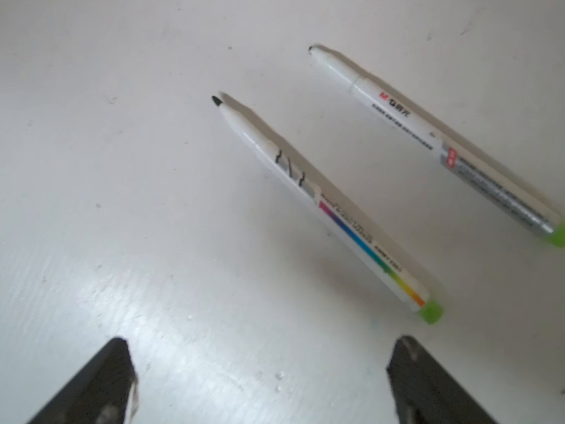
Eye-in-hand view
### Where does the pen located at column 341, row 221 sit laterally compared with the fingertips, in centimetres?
Approximately 3.8 cm right.

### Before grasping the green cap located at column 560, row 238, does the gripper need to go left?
no

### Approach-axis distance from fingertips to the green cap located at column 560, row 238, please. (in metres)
Close to 0.047 m.

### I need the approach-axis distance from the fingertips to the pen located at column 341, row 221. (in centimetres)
Approximately 6.3 cm.

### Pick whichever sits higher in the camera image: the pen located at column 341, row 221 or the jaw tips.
In the camera image, the pen located at column 341, row 221 appears higher than the jaw tips.

